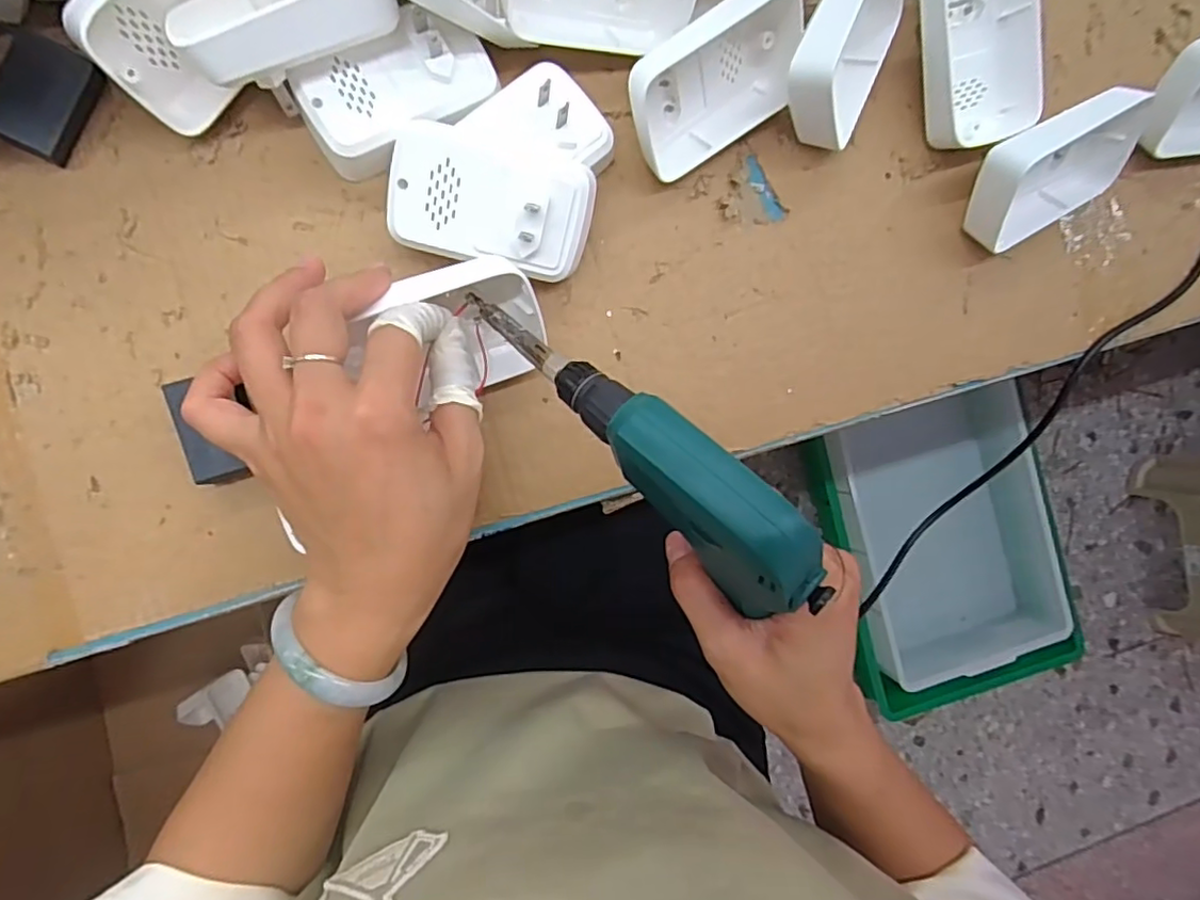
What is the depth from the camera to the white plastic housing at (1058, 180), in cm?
34.2
